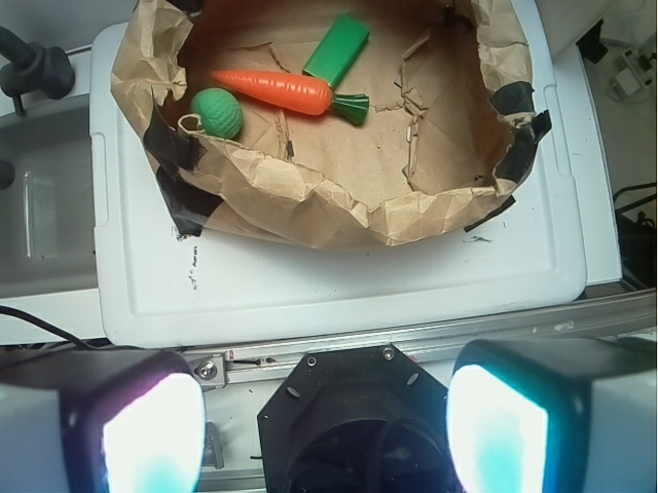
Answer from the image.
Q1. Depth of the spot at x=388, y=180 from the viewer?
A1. 27.8 cm from the camera.

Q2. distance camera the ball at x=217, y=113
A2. I'd estimate 24.3 cm.

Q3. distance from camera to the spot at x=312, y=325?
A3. 27.3 cm, roughly.

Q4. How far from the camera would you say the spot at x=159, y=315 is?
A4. Roughly 27.7 cm.

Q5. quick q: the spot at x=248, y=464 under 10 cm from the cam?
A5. No.

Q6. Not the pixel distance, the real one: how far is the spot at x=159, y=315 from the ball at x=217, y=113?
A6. They're about 16.7 cm apart.

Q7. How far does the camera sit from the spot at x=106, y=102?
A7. Around 29.0 cm.

